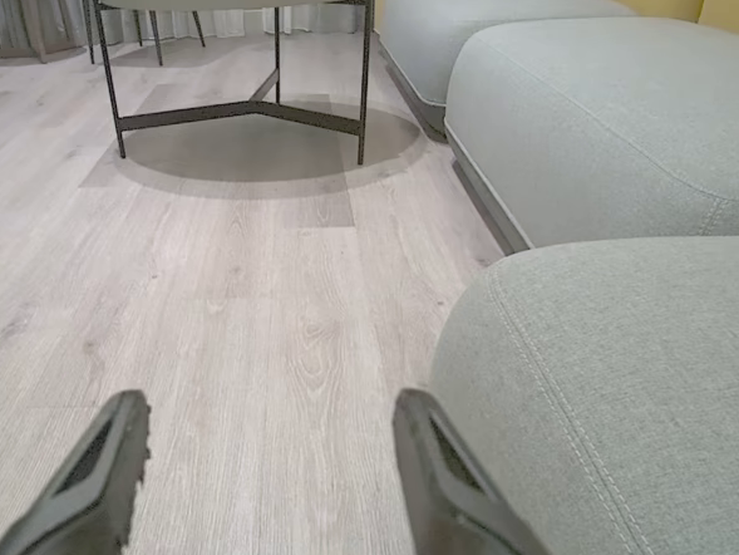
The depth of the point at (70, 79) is 269.2 cm.
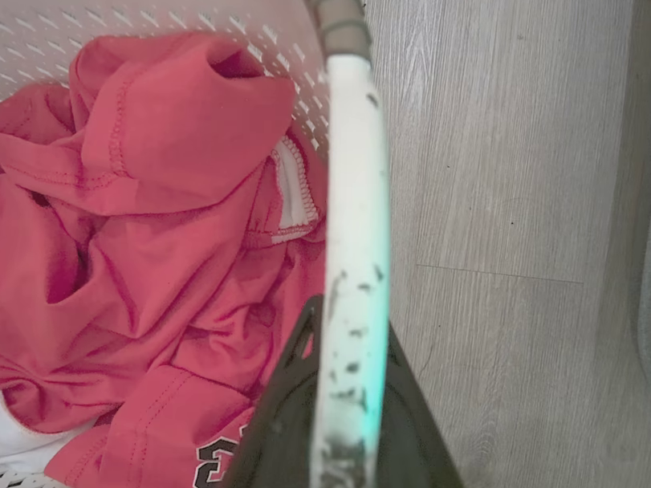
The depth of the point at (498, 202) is 44.3 cm.
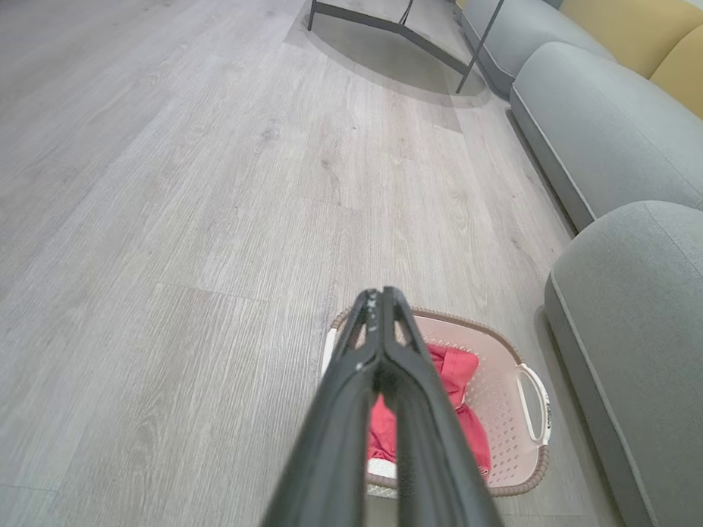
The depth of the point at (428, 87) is 155.7 cm.
